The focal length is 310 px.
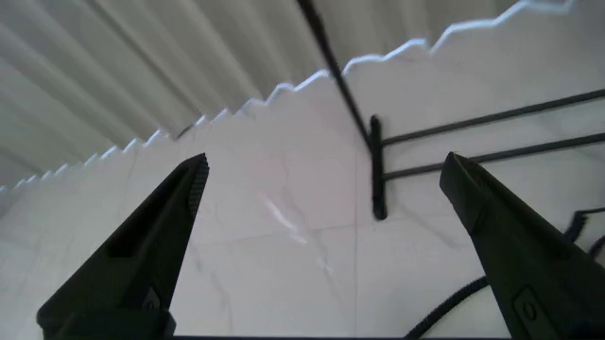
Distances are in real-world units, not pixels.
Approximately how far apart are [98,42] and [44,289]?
1.134 m

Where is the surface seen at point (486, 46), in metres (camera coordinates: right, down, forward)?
(0.674, -0.454, 1.086)

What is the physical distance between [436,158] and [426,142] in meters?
0.072

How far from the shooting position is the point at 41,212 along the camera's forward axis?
1.896 m

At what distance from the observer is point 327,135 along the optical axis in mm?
1175

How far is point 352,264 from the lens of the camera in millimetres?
827

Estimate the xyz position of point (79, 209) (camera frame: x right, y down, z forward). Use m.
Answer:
(-1.207, 0.200, 1.690)

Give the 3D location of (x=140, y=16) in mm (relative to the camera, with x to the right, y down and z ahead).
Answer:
(-640, -636, 1234)

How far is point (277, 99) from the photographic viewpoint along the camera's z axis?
1.472 meters

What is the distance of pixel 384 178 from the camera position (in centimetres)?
92.9

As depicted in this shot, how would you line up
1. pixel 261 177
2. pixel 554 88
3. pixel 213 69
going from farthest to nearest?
pixel 213 69
pixel 261 177
pixel 554 88

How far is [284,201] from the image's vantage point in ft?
3.517

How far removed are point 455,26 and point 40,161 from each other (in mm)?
2619

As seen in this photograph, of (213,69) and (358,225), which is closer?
(358,225)

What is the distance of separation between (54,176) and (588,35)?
9.523ft

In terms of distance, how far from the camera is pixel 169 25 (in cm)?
125.7

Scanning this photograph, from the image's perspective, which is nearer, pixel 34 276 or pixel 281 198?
pixel 281 198

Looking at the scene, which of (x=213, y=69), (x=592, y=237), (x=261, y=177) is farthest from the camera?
(x=213, y=69)

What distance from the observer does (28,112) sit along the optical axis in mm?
1741

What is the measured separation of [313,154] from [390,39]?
0.595 meters

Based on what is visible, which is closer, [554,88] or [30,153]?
[554,88]

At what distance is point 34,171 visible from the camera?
87.52 inches

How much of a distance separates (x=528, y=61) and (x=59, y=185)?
8.453 ft
